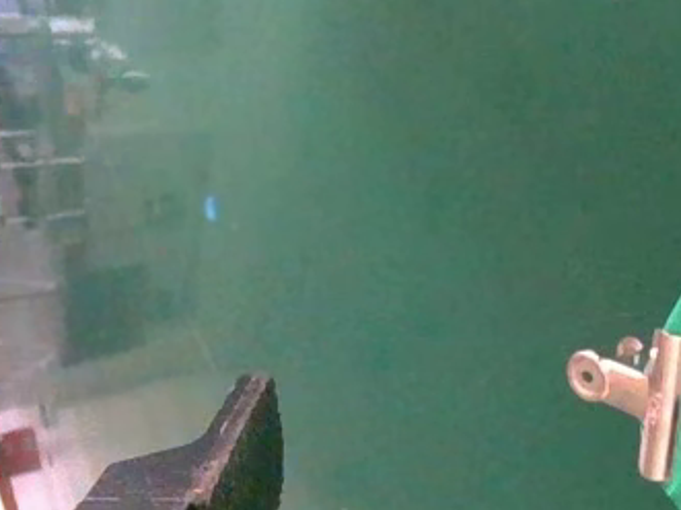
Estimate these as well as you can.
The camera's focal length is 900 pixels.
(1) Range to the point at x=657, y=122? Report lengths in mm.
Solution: 386
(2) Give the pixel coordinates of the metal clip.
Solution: x=642, y=397
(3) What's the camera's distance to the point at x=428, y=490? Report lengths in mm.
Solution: 632
